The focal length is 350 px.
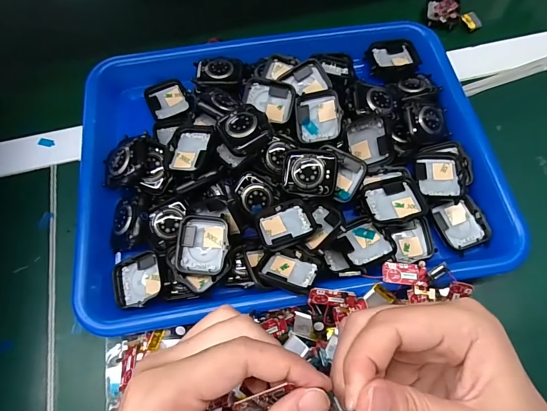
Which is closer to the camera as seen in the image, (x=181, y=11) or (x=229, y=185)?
(x=229, y=185)

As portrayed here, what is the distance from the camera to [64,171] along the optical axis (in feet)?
1.108

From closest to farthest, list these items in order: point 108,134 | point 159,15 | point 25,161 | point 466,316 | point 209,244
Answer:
point 466,316, point 209,244, point 108,134, point 25,161, point 159,15

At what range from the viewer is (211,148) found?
268mm

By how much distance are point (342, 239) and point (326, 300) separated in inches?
2.16

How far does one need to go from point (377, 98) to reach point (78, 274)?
263 mm

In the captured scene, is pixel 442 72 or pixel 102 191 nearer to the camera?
pixel 102 191

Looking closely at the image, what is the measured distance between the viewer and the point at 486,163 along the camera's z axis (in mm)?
280

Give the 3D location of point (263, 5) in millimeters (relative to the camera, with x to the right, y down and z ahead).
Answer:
(-32, -624, 1103)

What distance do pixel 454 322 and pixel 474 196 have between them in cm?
16.3

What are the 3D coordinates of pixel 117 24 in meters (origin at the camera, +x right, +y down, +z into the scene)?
(-0.382, -0.442, 0.865)

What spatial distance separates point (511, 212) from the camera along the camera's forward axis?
26.4 cm

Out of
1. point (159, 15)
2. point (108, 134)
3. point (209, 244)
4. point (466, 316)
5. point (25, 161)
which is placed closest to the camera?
point (466, 316)

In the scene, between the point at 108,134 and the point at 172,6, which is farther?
the point at 172,6

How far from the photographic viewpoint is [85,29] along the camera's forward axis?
31.39 inches

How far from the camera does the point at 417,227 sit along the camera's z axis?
27.7 cm

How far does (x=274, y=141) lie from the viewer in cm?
28.3

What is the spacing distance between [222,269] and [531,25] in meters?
0.962

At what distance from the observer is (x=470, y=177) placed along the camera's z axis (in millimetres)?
285

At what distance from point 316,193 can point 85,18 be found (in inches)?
31.78

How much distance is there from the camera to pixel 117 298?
259 mm

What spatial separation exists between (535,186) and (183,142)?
1.008 feet

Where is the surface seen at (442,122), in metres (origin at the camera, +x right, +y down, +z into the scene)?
(0.143, -0.070, 0.299)
